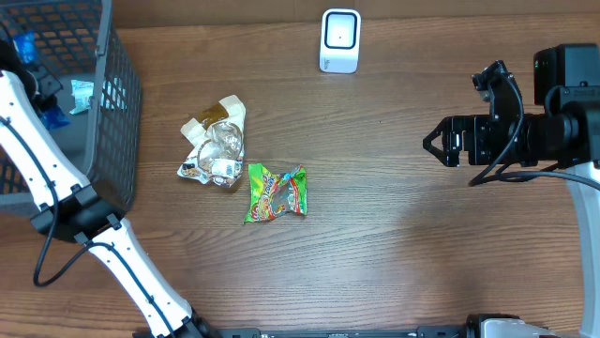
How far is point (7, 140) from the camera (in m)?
0.552
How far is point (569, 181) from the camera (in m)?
0.431
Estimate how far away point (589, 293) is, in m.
0.414
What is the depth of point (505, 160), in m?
0.559
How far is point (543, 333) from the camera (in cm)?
52.3
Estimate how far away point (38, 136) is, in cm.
56.2
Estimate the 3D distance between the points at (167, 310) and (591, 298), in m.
0.565
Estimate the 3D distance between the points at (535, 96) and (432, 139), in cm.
14.9
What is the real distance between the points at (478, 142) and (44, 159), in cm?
56.9
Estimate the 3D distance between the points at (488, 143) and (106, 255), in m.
0.570
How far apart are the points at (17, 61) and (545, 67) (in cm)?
68.1
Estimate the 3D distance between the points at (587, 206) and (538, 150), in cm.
10.5
